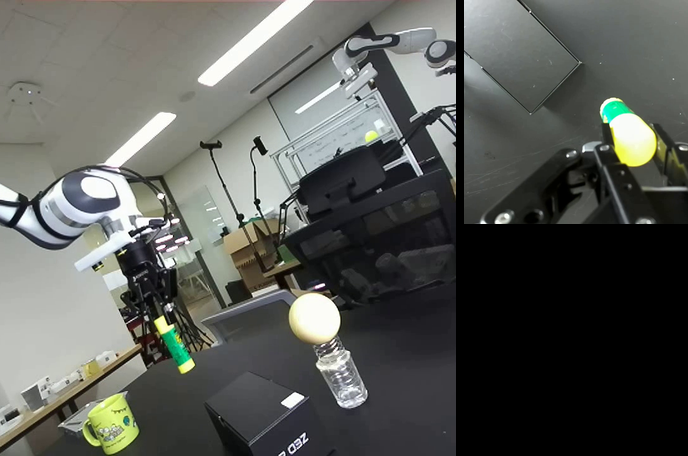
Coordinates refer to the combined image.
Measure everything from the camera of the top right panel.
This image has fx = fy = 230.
Q: camera to the spot at (588,42) distance pls
(A) 552 mm
(B) 364 mm
A: (B)
Q: I'd like to know the distance between the glue stick seen at (632,140) and the black box seen at (514,50).
(A) 215 mm
(B) 91 mm
(C) 330 mm
(D) 140 mm
A: (A)
Q: Tell me how far into the scene the black box seen at (514,50) sits, measured from the camera.
(A) 301 mm
(B) 52 mm
(C) 167 mm
(D) 93 mm
A: (A)
Q: I'm wondering how far the spot at (588,42) is from the spot at (497,96).
(A) 501 mm
(B) 840 mm
(C) 299 mm
(D) 179 mm
A: (D)
